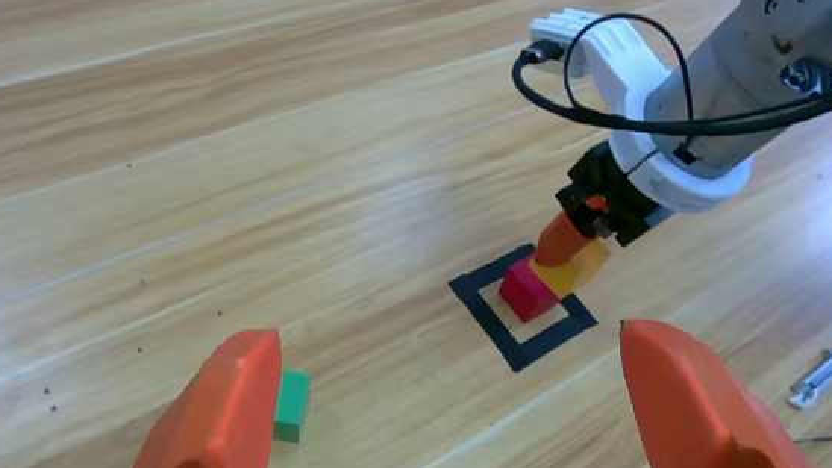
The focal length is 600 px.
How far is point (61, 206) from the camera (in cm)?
52.1
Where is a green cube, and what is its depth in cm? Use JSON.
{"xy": [293, 394], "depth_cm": 42.6}
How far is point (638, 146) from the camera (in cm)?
35.2
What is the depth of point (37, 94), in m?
0.58
